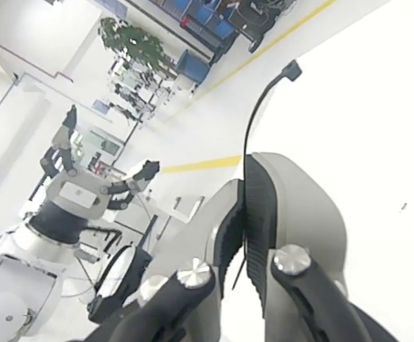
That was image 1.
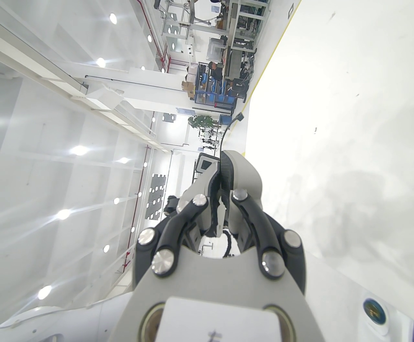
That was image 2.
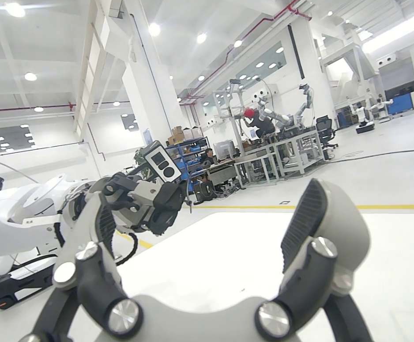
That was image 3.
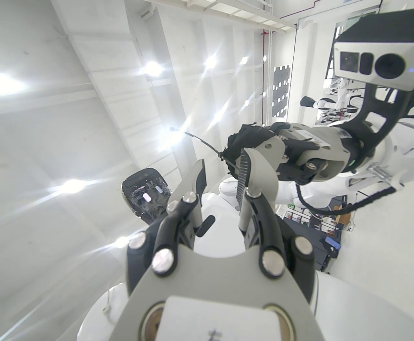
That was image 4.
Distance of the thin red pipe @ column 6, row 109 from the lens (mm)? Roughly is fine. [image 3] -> Approximately 6255 mm.
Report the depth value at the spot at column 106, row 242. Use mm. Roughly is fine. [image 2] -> The camera is 5387 mm from the spot at column 106, row 242.
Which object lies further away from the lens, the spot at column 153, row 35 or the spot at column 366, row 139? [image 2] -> Looks like the spot at column 153, row 35.
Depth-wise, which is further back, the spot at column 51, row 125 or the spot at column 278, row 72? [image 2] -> The spot at column 51, row 125, by depth.
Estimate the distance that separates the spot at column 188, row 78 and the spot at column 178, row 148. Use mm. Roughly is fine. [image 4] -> About 2510 mm.
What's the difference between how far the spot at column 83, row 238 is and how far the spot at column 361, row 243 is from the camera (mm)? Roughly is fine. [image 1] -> The spot at column 83, row 238 is 155 mm farther back.
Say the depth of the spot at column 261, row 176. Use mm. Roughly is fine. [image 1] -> Roughly 115 mm.
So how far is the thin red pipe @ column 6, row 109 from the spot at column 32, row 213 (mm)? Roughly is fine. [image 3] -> About 8911 mm.
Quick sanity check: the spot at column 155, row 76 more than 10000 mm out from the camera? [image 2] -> no
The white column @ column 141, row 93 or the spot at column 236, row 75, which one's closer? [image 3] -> Going with the white column @ column 141, row 93.
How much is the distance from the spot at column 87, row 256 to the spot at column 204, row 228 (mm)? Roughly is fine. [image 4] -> The distance is about 5567 mm.
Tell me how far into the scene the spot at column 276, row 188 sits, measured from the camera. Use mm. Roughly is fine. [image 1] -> Estimated at 105 mm.
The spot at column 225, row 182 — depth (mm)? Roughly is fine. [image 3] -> About 4688 mm from the camera.
